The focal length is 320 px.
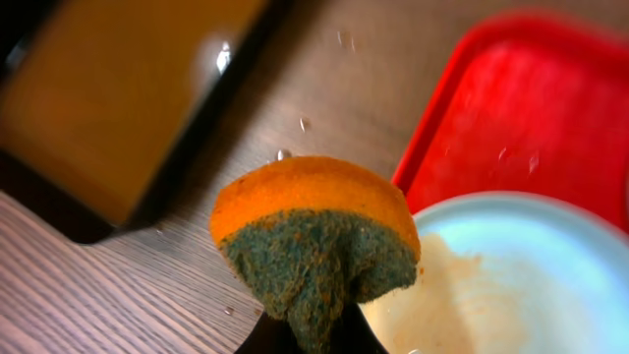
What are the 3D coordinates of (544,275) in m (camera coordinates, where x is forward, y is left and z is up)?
(0.188, -0.137, -0.058)

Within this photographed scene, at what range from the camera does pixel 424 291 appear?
0.194 meters

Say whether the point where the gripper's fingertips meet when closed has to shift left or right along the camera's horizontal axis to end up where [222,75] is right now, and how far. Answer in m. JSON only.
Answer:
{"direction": "left", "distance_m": 0.056}

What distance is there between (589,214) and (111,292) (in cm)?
31.5

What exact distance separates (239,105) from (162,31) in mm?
87

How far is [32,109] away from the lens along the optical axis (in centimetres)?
24.3

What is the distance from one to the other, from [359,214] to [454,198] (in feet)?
0.514

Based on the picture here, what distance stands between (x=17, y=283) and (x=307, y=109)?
24.2 centimetres

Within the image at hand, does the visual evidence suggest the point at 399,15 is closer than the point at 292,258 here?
No

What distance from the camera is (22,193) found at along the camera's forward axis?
0.678 feet

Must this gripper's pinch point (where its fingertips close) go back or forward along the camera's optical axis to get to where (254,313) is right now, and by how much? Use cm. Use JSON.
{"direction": "forward", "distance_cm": 11.1}

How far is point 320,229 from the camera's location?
0.222 feet

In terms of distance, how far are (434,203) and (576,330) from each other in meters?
0.106

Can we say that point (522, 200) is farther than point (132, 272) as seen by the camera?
No

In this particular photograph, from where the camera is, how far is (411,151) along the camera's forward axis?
0.683 ft

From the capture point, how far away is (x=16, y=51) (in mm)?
252

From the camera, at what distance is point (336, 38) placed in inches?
9.07

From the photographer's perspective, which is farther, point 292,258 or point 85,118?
point 85,118

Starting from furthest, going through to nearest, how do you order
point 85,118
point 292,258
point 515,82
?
point 85,118 → point 515,82 → point 292,258

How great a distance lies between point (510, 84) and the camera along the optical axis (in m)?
0.210

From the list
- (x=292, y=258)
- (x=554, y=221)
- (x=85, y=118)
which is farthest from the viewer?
(x=85, y=118)

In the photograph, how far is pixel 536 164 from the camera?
7.92 inches

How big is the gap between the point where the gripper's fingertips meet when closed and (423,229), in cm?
12.3

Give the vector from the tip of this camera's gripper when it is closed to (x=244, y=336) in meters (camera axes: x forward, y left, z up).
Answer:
(0.110, 0.045, -0.069)

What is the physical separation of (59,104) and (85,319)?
0.160 m

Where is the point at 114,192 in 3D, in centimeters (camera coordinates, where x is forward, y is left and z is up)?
(22.6, 14.3, -1.0)

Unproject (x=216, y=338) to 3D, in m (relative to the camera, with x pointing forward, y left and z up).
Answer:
(0.207, 0.064, -0.105)
